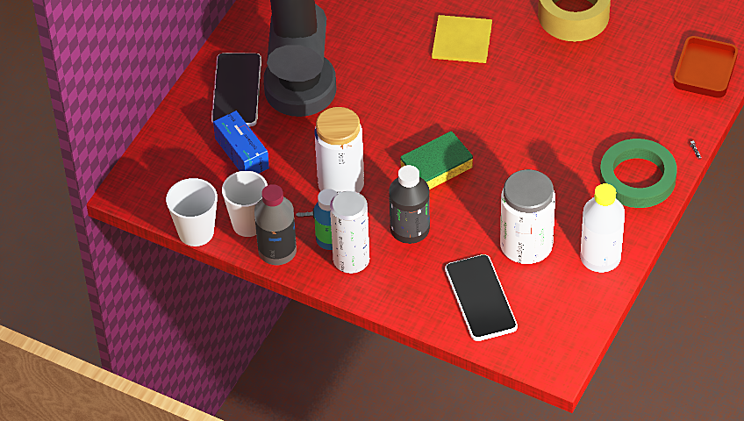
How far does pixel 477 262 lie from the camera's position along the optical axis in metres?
3.722

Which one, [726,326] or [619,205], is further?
[726,326]

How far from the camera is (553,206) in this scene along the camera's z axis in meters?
3.651

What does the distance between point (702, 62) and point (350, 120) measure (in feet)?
1.958

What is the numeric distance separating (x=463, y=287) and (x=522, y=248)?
3.98 inches

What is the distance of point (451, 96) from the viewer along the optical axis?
12.890 ft

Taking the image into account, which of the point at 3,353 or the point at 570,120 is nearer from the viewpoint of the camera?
the point at 3,353

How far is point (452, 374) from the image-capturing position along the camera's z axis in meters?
4.717

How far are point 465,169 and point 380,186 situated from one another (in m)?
0.130

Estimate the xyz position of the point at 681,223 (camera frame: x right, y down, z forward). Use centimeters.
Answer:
(59.2, 2.4, 491.8)

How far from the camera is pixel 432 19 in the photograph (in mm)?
4026

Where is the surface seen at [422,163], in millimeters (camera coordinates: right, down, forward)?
(75, -70, 3813)

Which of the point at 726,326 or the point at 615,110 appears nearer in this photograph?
the point at 615,110

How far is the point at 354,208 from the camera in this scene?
11.907ft

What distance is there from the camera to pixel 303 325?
4792 mm

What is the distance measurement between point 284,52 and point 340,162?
19.9cm

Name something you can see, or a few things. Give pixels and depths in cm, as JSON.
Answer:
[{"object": "jar", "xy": [339, 150], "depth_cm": 371.0}, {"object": "cup", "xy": [193, 210], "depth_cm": 377.9}]

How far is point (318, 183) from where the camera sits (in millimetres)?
3807
